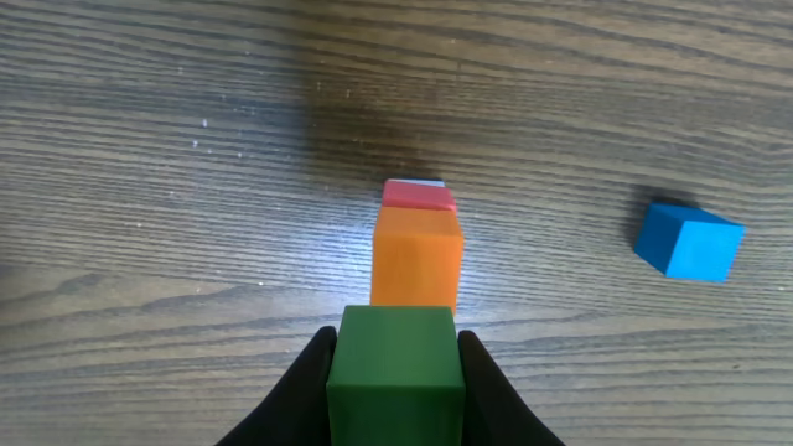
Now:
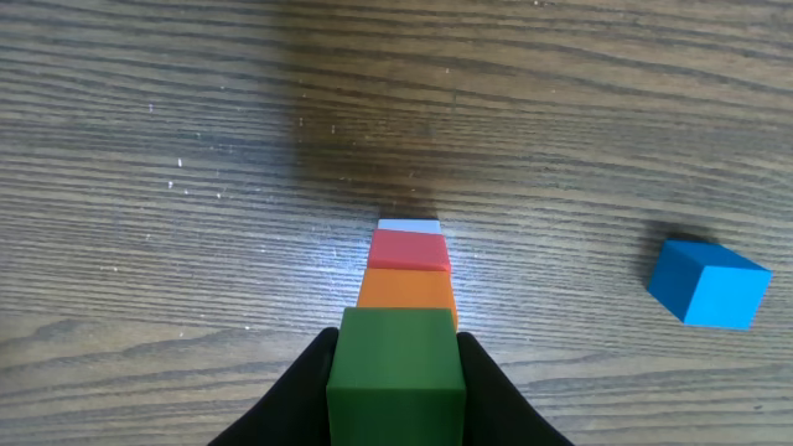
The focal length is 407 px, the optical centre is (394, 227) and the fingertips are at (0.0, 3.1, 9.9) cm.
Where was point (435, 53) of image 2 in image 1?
[442, 25]
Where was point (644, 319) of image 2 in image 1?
[632, 279]
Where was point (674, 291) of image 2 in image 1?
[657, 249]
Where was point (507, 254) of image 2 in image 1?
[505, 215]
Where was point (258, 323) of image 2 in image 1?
[271, 280]
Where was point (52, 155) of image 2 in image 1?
[86, 114]
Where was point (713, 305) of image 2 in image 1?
[691, 260]
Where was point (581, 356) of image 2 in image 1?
[573, 315]
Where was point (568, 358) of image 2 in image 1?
[561, 317]
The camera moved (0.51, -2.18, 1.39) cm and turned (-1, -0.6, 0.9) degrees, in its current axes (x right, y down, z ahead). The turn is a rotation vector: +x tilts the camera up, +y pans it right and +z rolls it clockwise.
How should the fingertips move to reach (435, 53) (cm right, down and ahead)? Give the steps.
Same point in image 1: (442, 25)
Lens distortion: small
With the camera's turn undone = (442, 25) rotated by (1, 0.6, -0.9) degrees = (444, 15)
Shift in y = 15 - 53 = -38 px
Pixels from centre = 15 - 227 = -212 px
Depth = (focal length × move down - pixels from centre × move ahead) / shift = (407 × (-2.18) - (-212) × 1.39) / (-38) = (-887.26 - (-294.68)) / (-38) = -592.58 / (-38) = 15.6 cm
Right of the camera = (x - centre x) × depth / focal length = (435 - 394) × 15.6 / 407 = 1.6 cm
Down from the camera = (y - centre y) × depth / focal length = (53 - 227) × 15.6 / 407 = -6.7 cm
From the fingertips = (right, down, depth) - fingertips = (1.6, -6.7, 15.6) - (0.0, 3.1, 9.9) = (1.6, -9.8, 5.7) cm
Is that point where the fingertips would close? no
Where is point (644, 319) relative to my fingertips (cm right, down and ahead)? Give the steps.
Same point in image 1: (632, 279)
Lens distortion: small
With the camera's turn undone = (632, 279) rotated by (1, 0.6, -0.9) degrees = (638, 268)
Shift in y = 268 - 319 = -51 px
Pixels from centre = 268 - 227 = 41 px
Depth = (focal length × move down - pixels from centre × move ahead) / shift = (407 × (-2.18) - 41 × 1.39) / (-51) = (-887.26 - 56.99) / (-51) = -944.25 / (-51) = 18.5 cm
Right of the camera = (x - centre x) × depth / focal length = (644 - 394) × 18.5 / 407 = 11.4 cm
Down from the camera = (y - centre y) × depth / focal length = (319 - 227) × 18.5 / 407 = 4.2 cm
From the fingertips = (right, down, depth) - fingertips = (11.4, 4.2, 18.5) - (0.0, 3.1, 9.9) = (11.4, 1.1, 8.6) cm
Is that point where the fingertips would close? no
